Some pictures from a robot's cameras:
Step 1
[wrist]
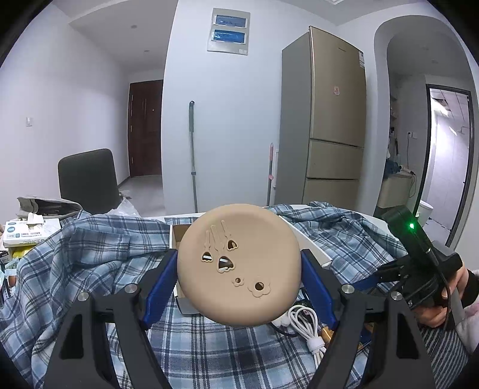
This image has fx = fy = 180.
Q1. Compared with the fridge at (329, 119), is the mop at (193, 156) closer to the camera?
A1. No.

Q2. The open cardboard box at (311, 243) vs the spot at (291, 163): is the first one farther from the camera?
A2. No.

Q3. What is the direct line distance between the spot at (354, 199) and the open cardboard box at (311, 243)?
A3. About 123.9 centimetres.

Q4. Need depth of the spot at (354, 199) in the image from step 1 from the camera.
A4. About 126.6 centimetres.

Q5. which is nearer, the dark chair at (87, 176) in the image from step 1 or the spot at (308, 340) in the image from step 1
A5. The spot at (308, 340) in the image from step 1.

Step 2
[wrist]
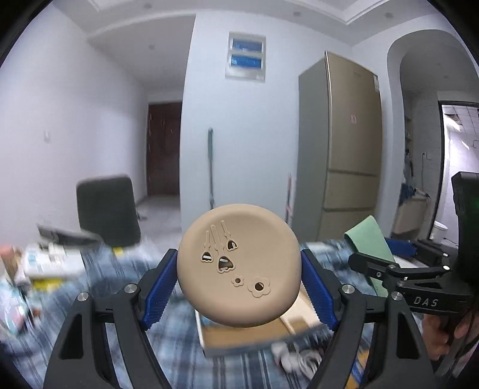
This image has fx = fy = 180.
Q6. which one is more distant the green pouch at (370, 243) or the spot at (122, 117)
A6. The spot at (122, 117).

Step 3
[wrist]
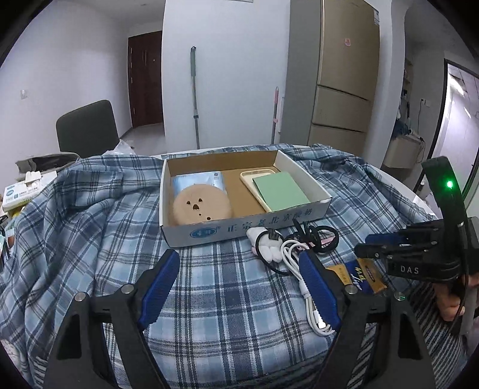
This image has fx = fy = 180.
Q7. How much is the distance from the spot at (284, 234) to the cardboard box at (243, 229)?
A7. About 6.2 centimetres.

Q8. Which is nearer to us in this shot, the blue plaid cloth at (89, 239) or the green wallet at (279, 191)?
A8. The blue plaid cloth.

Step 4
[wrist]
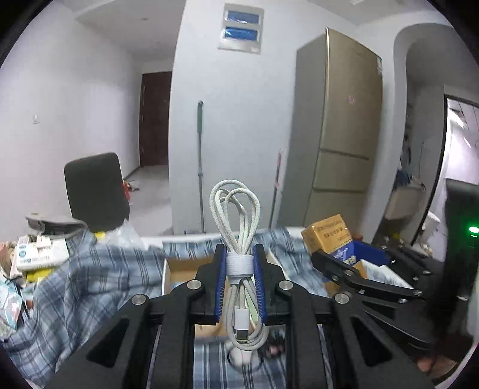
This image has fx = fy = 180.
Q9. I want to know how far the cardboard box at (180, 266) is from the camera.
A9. About 37.0 centimetres.

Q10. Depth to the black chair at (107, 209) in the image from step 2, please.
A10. About 81.7 centimetres.

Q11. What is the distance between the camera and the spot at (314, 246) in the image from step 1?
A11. About 30.3 centimetres.

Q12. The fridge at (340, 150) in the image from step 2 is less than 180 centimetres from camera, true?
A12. Yes.

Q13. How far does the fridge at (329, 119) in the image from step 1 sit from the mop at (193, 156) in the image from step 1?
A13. About 100.2 centimetres.

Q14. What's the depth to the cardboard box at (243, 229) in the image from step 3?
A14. About 22.7 centimetres.

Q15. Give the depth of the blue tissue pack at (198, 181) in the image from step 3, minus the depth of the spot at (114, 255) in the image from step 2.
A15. -9.9 centimetres.

